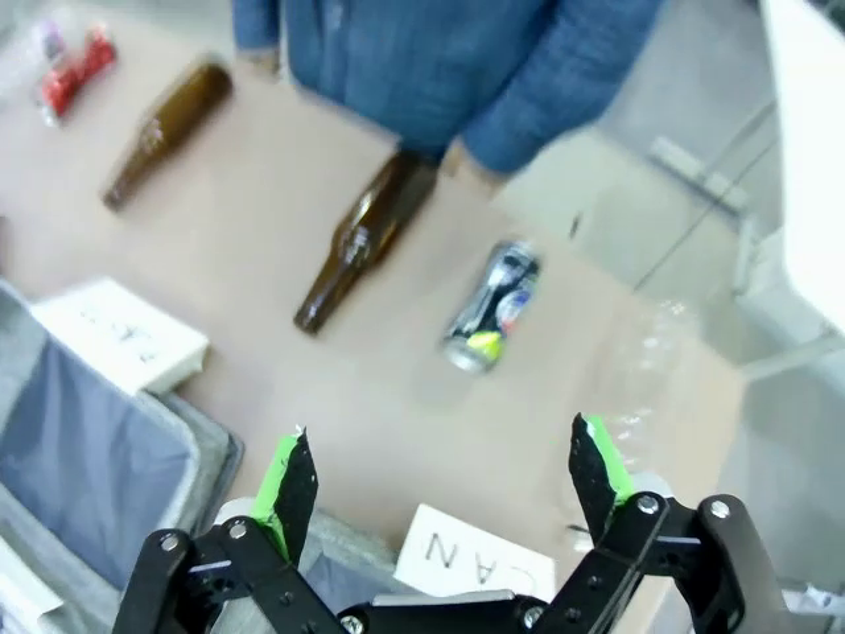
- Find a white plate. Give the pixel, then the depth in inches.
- This photo doesn't show any white plate.
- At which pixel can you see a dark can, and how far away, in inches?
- (x=491, y=308), 16 inches
